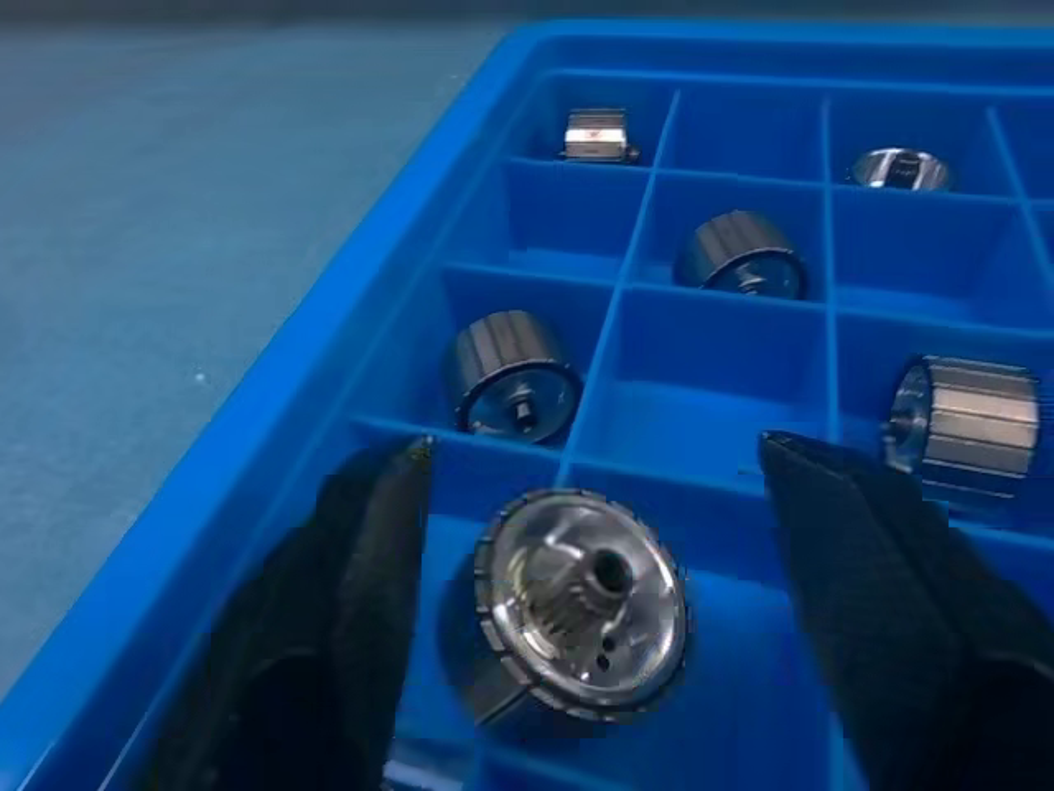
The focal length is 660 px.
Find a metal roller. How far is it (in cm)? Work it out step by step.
Position in the image: (580, 602)
Edges: (442, 613), (687, 613)
Apparent size = 687 - 442 = 245 px
True size ≈ 4.4 cm
Depth = focal length · true size / apparent size = 660 · 4.4 / 245 = 11.9 cm
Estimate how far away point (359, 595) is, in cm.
6.8
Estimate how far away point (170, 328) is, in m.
0.257
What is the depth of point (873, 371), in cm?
16.5
